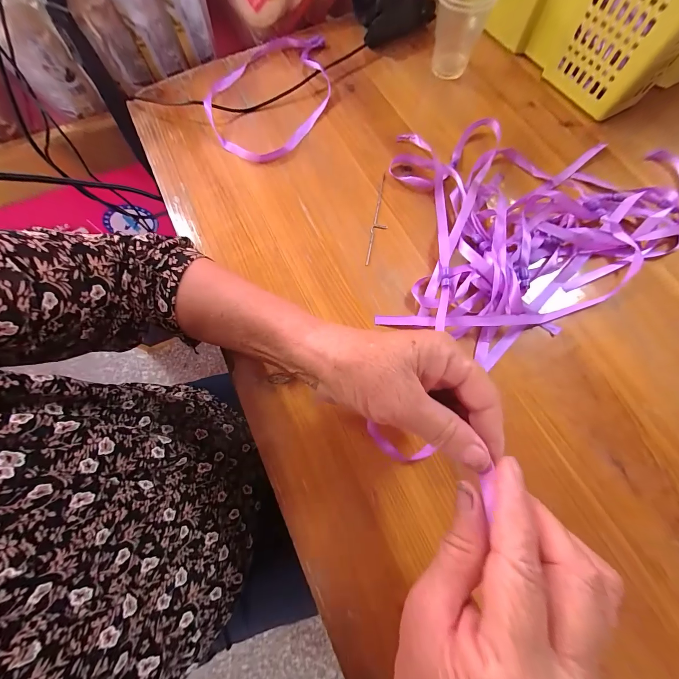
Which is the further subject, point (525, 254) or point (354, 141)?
point (354, 141)

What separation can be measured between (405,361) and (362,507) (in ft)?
0.491

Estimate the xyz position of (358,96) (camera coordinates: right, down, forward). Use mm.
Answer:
(25, -325, 386)

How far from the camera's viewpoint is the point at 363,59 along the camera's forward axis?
15.56 inches

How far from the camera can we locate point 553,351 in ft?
0.875

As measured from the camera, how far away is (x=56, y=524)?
7.17 inches

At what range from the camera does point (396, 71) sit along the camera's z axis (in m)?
0.404

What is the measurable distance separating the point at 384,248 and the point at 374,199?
0.064 m

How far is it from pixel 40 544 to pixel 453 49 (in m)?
0.667

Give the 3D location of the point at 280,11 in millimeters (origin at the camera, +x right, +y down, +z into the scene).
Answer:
(-84, -467, 411)

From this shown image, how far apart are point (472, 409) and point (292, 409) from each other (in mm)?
156

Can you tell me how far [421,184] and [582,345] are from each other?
230mm

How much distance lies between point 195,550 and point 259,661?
87.4cm

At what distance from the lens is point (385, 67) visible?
404 millimetres

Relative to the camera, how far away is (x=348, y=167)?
1.116 feet

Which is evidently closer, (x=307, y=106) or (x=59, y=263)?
(x=59, y=263)

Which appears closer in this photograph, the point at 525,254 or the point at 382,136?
the point at 525,254

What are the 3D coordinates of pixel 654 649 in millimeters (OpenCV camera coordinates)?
(224, 221, 206)

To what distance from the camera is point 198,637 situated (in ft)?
0.957

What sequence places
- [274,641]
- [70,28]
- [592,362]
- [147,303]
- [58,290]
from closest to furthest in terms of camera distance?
[58,290]
[147,303]
[592,362]
[70,28]
[274,641]

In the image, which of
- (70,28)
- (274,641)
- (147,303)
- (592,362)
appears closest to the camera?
(147,303)

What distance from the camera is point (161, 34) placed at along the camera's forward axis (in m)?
0.403

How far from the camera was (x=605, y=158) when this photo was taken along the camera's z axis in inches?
13.04
